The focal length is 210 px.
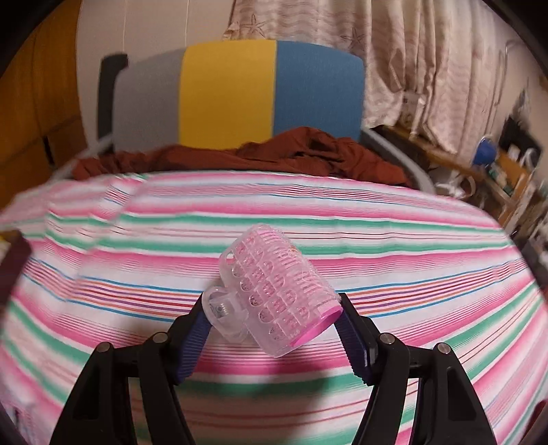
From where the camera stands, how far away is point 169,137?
702 millimetres

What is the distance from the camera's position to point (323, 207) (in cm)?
26.5

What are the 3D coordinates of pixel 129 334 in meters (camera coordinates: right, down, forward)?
(-0.113, 0.075, 0.125)

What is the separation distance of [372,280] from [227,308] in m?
0.147

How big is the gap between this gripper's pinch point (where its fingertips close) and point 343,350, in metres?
0.071

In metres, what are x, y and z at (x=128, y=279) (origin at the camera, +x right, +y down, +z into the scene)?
(-0.136, 0.037, 0.162)

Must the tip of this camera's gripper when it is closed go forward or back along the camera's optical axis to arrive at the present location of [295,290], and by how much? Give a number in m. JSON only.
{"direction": "back", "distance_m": 0.038}

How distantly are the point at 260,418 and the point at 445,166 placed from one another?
934 millimetres

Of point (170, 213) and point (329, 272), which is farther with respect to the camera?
point (170, 213)

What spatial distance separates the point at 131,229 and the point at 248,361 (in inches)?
7.69

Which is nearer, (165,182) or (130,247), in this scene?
(130,247)

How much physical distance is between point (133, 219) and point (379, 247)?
298mm

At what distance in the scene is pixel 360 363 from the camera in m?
0.069

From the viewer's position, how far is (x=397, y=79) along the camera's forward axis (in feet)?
2.145

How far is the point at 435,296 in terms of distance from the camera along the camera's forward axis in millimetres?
171

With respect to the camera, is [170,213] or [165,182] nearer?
[170,213]

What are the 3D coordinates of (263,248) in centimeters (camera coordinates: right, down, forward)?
(-0.5, 0.5, 10.6)

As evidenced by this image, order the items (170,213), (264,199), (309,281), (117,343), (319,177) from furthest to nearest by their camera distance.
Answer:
1. (319,177)
2. (264,199)
3. (170,213)
4. (117,343)
5. (309,281)

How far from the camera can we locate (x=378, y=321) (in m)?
0.154

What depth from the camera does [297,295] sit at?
90 mm

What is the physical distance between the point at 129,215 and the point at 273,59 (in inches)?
29.19

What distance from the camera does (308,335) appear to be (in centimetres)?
8.7

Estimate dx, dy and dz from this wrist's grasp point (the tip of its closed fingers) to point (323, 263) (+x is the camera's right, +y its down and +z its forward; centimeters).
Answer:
(4.8, -1.3, 7.1)

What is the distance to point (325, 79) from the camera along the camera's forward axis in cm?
61.1

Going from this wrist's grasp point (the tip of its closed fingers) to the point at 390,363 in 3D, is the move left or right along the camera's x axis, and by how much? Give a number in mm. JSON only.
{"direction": "right", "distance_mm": 41}

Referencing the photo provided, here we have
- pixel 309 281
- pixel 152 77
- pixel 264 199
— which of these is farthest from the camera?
pixel 152 77

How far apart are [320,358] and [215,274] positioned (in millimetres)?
112
